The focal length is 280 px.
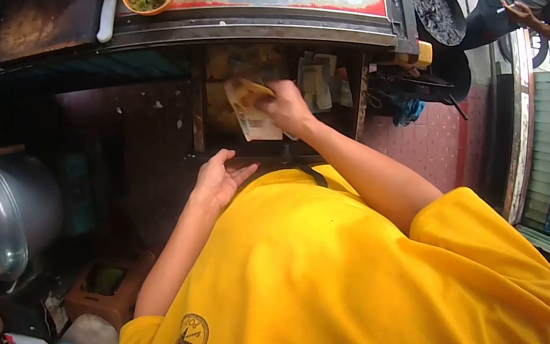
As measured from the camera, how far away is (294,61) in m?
0.564

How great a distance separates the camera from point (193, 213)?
446 millimetres

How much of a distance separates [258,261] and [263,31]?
1.104 ft

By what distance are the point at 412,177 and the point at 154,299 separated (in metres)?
0.412

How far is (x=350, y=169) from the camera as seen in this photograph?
414 mm

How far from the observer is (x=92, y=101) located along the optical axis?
3.609 feet

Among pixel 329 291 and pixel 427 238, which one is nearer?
pixel 329 291

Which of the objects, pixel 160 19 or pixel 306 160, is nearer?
pixel 160 19

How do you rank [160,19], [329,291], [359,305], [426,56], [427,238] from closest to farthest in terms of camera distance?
[359,305] < [329,291] < [427,238] < [160,19] < [426,56]

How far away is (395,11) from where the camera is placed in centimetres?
43.6

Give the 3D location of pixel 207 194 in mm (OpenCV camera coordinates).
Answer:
(-114, 40, 465)

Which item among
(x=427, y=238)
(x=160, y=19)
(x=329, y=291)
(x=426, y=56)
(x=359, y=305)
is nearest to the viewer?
(x=359, y=305)

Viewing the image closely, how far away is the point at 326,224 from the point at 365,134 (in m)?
1.200

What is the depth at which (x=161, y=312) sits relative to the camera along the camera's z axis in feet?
1.123

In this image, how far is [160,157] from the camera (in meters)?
1.204

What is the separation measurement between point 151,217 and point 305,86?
3.188 ft

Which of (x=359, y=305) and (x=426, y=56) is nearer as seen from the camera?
(x=359, y=305)

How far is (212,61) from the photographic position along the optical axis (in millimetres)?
549

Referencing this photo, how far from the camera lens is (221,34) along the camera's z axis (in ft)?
1.269

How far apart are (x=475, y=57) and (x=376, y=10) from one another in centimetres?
159.8

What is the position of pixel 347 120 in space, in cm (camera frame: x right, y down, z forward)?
(16.8, -11.6, 61.5)

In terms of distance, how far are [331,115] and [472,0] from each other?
6.225 ft

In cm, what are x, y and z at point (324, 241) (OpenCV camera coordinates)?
(5.0, 7.1, 27.4)
